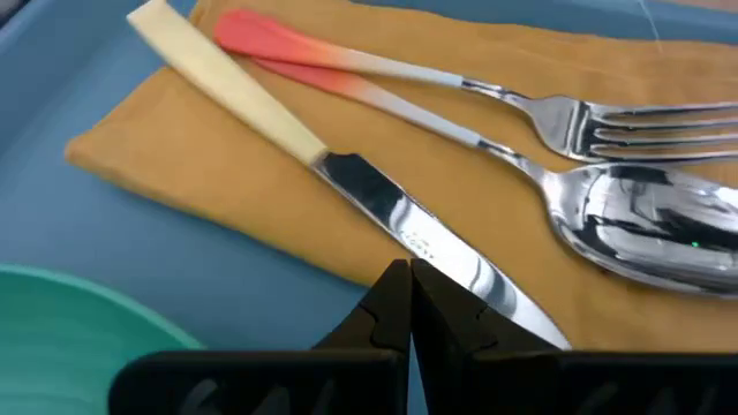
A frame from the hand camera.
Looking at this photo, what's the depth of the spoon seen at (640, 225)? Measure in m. Around 0.113 m.
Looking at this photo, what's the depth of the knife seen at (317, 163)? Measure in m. Around 0.129 m.
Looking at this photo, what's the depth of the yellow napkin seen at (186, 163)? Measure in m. Around 0.132 m.
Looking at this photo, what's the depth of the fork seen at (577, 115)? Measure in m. Around 0.132 m.
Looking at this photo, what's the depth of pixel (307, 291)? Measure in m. Around 0.125 m.
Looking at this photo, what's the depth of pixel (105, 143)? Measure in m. Around 0.131 m.
